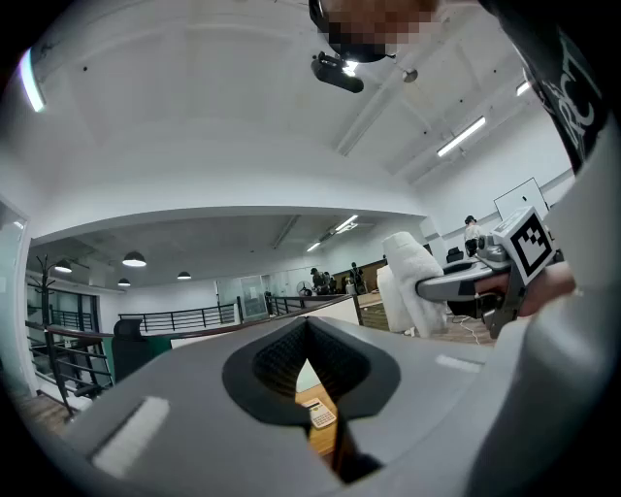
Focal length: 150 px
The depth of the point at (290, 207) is 66.6 inches.
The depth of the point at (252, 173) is 62.1 inches.
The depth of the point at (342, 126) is 86.5 inches.
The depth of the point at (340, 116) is 79.2 inches.
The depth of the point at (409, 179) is 147.1 inches.
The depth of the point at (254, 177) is 62.0 inches.
